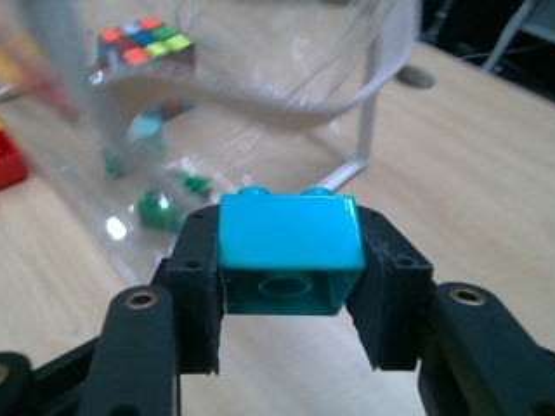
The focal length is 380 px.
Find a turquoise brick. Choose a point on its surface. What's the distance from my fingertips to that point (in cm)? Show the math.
Where the fingertips would meet: pixel (281, 230), depth: about 11.2 cm
Turquoise brick: pixel (288, 252), depth: about 8.6 cm
Ahead = object depth - fingertip depth = 8.6 - 11.2 = -2.6 cm
Right of the fingertips: about 0.0 cm
Down from the fingertips: about 0.4 cm
Total distance = sqrt(ahead^2 + right^2 + down^2) = sqrt((-2.6)^2 + 0.0^2 + 0.4^2) = 2.6 cm
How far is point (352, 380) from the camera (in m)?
0.194
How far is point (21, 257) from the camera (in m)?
0.219
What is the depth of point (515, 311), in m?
0.232
